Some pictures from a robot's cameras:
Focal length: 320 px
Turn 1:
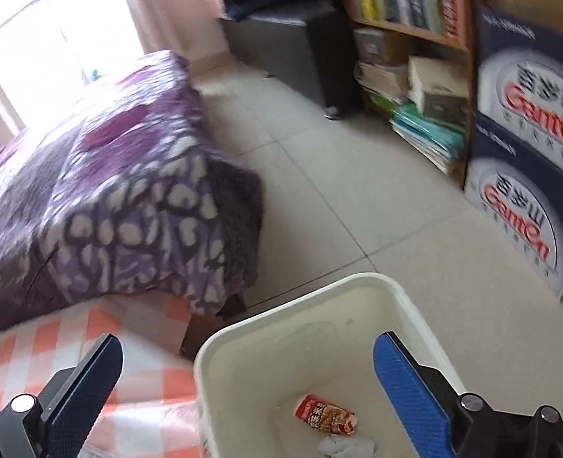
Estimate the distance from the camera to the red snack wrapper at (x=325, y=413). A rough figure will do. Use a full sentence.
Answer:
The red snack wrapper at (x=325, y=413) appears at a camera distance of 40 cm.
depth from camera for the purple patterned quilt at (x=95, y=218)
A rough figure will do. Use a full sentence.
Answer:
The range from the camera to the purple patterned quilt at (x=95, y=218) is 39 cm.
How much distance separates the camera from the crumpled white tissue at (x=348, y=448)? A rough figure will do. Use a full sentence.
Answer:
Along the camera's viewing axis, the crumpled white tissue at (x=348, y=448) is 36 cm out.
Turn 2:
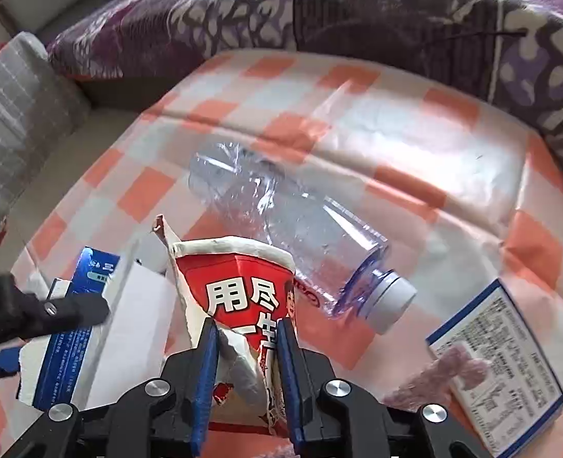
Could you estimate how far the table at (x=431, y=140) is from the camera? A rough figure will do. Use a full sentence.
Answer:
From the lens, the table at (x=431, y=140) is about 24 cm away.
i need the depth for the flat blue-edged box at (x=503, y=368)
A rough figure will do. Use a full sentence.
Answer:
The estimated depth of the flat blue-edged box at (x=503, y=368) from the camera is 13 cm.
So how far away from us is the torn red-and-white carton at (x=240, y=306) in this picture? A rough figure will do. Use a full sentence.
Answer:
The torn red-and-white carton at (x=240, y=306) appears at a camera distance of 12 cm.
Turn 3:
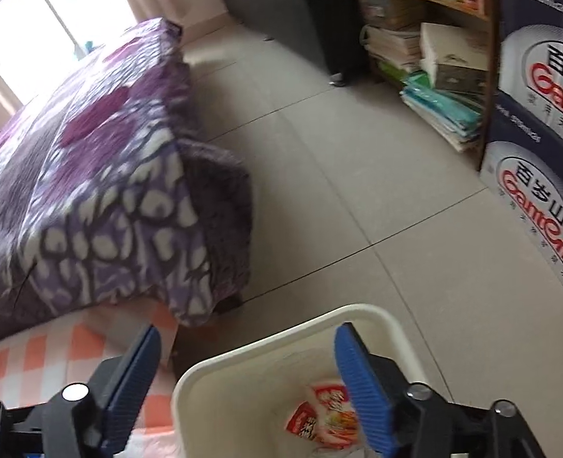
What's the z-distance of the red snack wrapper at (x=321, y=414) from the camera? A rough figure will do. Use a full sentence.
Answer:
Looking through the camera, the red snack wrapper at (x=321, y=414) is about 39 cm away.
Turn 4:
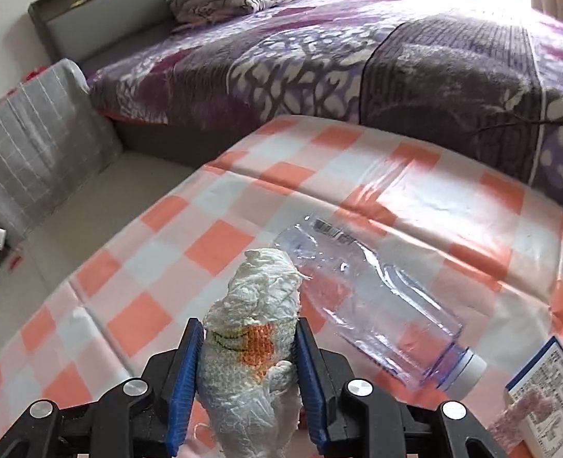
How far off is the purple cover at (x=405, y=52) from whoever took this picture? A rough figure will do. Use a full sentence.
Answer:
Along the camera's viewing axis, the purple cover at (x=405, y=52) is 40 cm out.
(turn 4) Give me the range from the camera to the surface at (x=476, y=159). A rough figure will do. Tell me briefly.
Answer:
The surface at (x=476, y=159) sits 34 cm from the camera.
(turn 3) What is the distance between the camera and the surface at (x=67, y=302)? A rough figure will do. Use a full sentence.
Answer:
From the lens, the surface at (x=67, y=302) is about 38 cm away.
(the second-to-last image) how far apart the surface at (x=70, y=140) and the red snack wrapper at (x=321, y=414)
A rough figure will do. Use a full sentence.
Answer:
The distance separating the surface at (x=70, y=140) and the red snack wrapper at (x=321, y=414) is roughly 63 cm.
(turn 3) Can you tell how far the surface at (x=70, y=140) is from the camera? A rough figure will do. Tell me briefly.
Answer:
The surface at (x=70, y=140) sits 49 cm from the camera.
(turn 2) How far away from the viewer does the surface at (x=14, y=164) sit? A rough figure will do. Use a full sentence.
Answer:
Relative to the camera, the surface at (x=14, y=164) sits at a depth of 91 cm.
